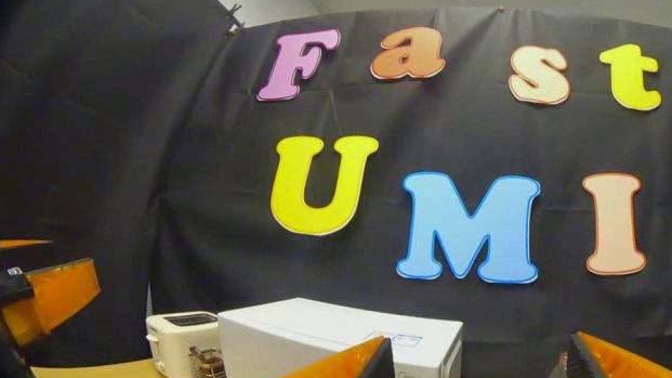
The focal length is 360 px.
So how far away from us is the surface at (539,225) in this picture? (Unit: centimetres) 70
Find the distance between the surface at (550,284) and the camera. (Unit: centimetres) 65
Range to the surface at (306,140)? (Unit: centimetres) 101
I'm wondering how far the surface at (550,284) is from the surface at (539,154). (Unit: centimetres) 37
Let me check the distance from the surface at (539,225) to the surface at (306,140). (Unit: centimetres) 69
